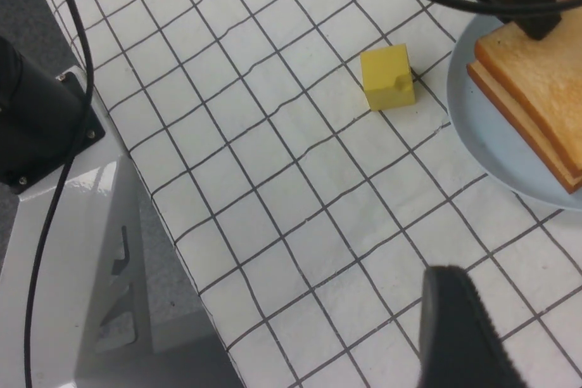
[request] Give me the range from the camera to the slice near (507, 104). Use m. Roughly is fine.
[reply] 0.41 m
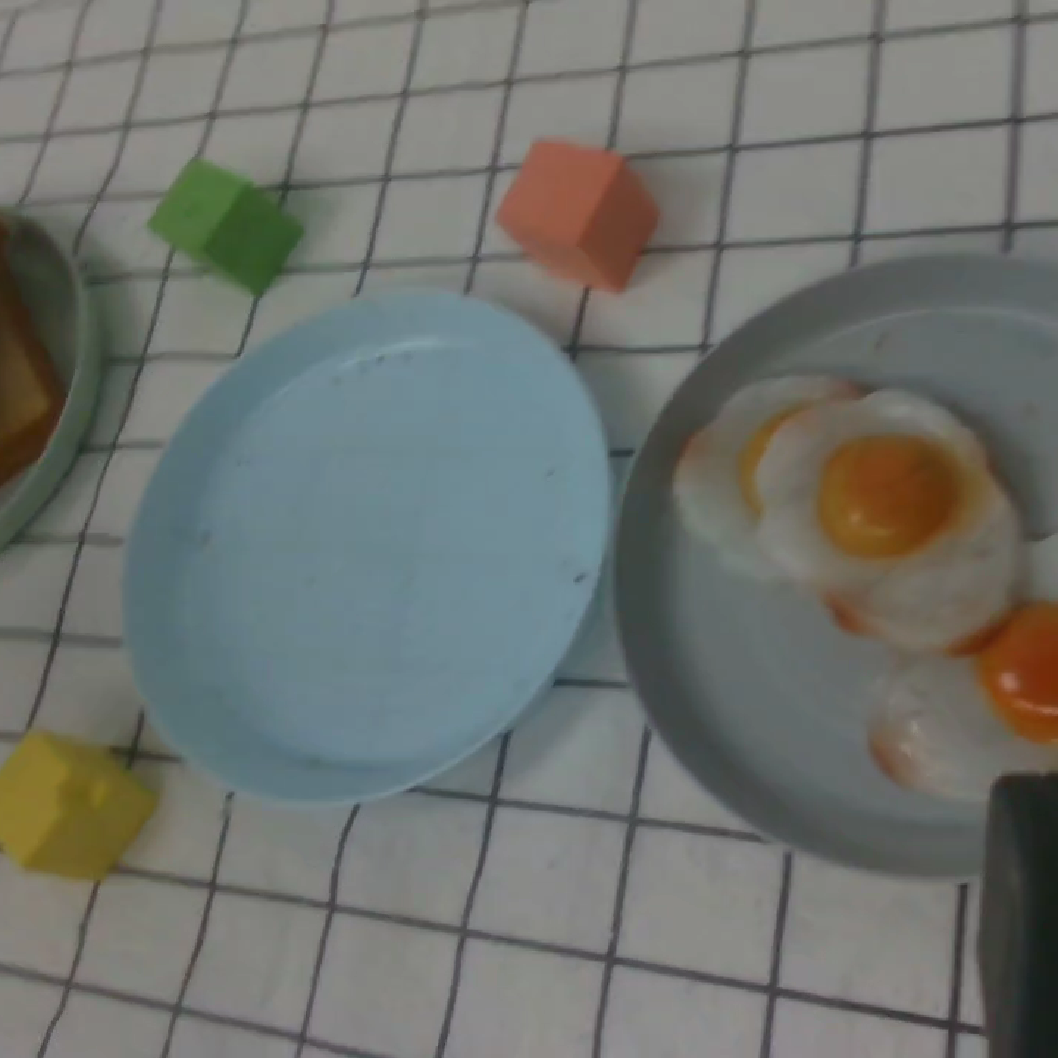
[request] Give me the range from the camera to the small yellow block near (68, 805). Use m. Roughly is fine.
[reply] 0.43 m
